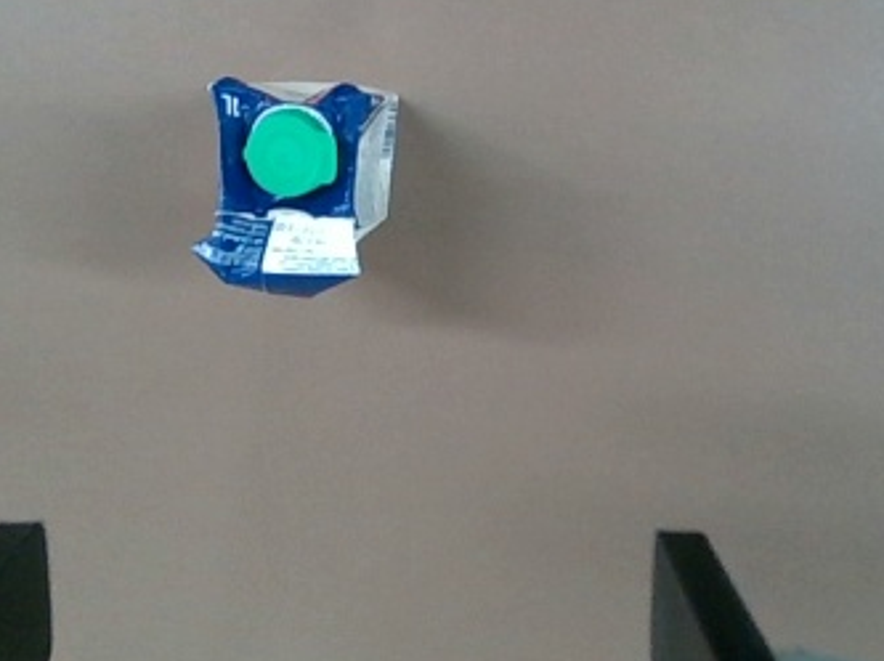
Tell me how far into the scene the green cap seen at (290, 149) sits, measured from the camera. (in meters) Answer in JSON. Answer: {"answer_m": 0.377}
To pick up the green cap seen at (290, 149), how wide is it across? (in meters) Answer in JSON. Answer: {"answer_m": 0.035}
